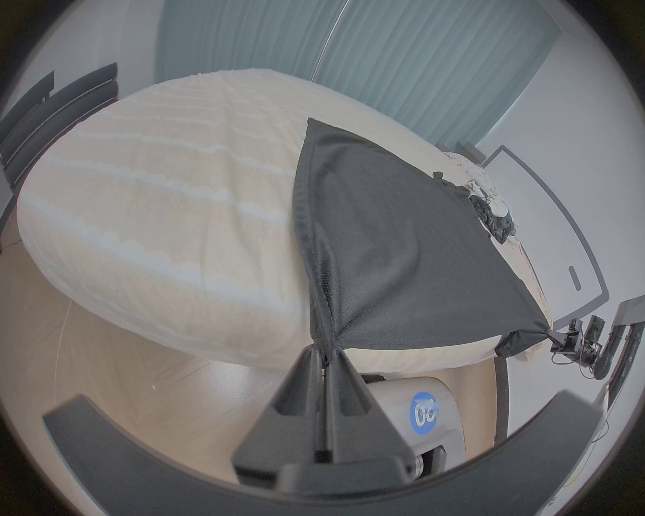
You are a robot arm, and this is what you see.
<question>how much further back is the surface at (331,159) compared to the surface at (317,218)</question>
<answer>71 millimetres</answer>
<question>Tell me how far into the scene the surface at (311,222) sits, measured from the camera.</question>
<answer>162 millimetres</answer>
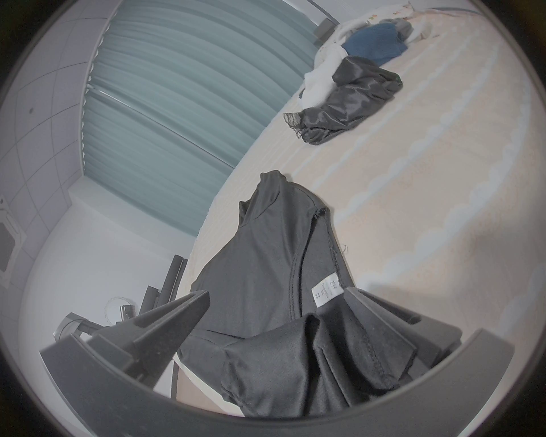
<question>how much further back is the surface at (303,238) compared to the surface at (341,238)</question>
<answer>38 millimetres</answer>
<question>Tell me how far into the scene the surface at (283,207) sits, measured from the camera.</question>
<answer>231 millimetres</answer>
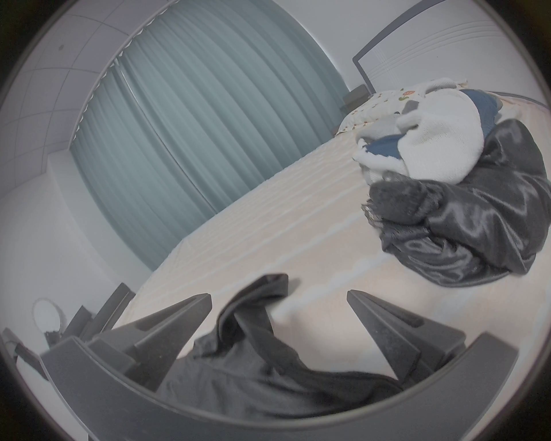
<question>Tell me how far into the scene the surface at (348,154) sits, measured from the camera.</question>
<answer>422 millimetres</answer>
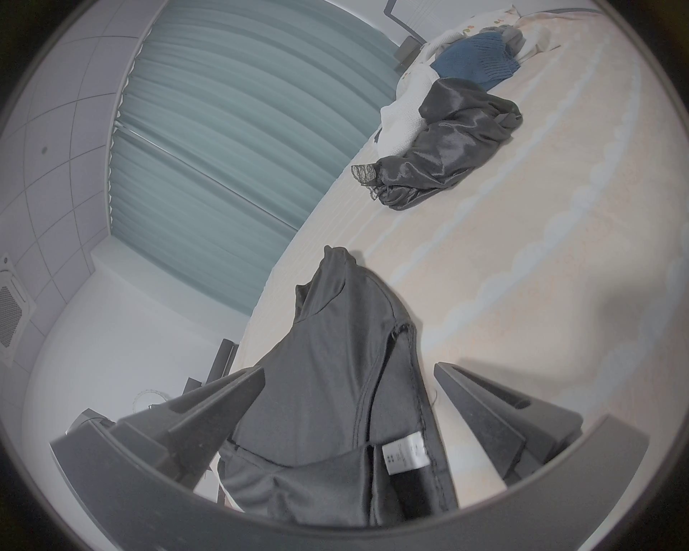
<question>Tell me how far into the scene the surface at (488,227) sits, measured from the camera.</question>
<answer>118 millimetres</answer>
